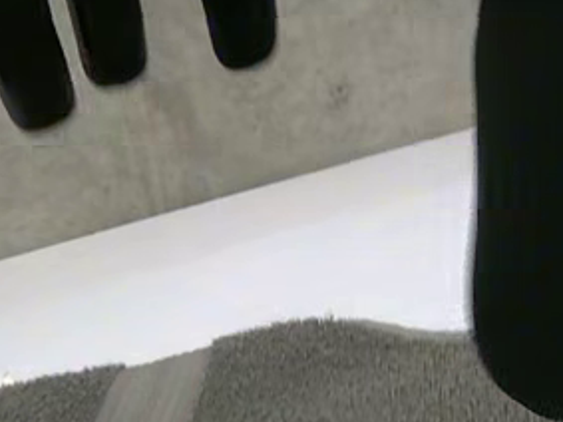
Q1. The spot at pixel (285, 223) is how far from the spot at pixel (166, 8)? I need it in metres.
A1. Approximately 0.233 m.

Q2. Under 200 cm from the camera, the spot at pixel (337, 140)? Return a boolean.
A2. True

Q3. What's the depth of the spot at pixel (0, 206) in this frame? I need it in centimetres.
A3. Approximately 69.3 cm.

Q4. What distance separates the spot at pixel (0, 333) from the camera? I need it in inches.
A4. Approximately 20.9 in.

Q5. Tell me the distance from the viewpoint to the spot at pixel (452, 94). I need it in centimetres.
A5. Approximately 88.0 cm.

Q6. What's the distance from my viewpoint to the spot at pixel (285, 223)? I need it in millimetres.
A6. Approximately 675 mm.

